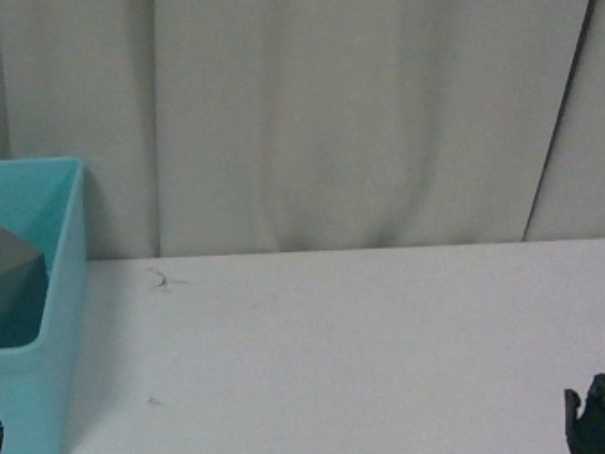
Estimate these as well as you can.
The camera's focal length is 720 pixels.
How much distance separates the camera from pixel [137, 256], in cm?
~61.3 centimetres
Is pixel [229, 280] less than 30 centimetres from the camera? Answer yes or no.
no
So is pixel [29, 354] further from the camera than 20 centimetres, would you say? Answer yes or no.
yes
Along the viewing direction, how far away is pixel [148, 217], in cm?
~59.5 centimetres
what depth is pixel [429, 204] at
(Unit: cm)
~63.0 centimetres
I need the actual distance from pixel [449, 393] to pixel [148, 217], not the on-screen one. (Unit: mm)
~276 millimetres
